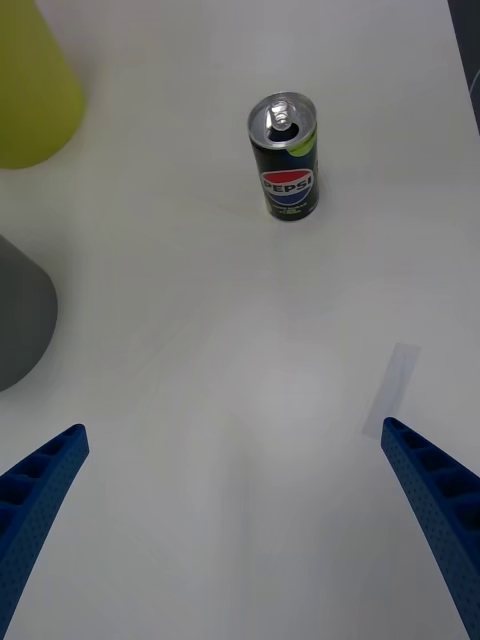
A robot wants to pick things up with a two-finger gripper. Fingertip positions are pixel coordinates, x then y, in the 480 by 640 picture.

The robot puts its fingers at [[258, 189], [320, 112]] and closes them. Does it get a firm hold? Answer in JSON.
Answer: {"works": true}

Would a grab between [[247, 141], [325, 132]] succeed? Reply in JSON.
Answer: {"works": true}

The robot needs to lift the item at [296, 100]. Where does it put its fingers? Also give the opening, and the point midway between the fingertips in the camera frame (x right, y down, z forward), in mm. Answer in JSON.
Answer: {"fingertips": [[241, 157], [331, 137]], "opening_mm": 74, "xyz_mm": [38, -142, 317]}

